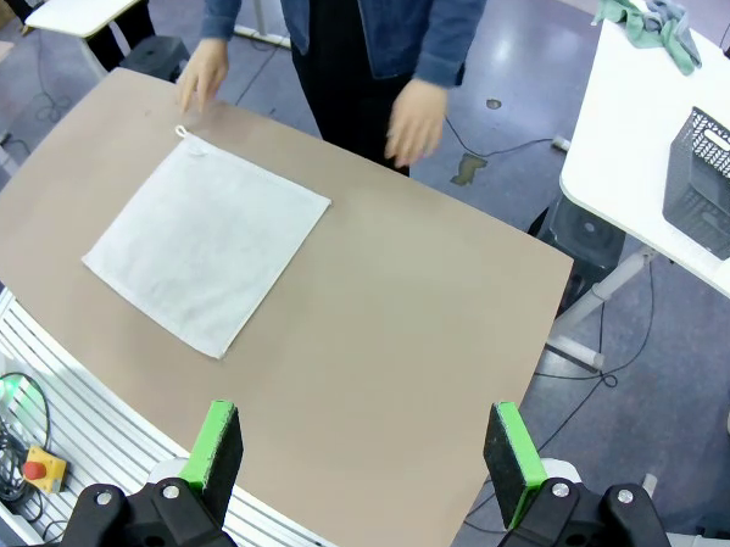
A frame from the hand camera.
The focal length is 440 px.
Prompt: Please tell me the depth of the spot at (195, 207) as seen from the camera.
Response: 77.1 cm

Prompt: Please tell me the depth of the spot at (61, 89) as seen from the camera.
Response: 222.9 cm

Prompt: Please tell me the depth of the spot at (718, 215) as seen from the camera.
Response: 67.6 cm

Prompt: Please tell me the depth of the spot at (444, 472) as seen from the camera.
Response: 59.0 cm

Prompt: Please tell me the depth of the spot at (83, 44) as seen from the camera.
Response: 125.4 cm

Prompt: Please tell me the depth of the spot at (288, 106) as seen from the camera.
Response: 207.6 cm

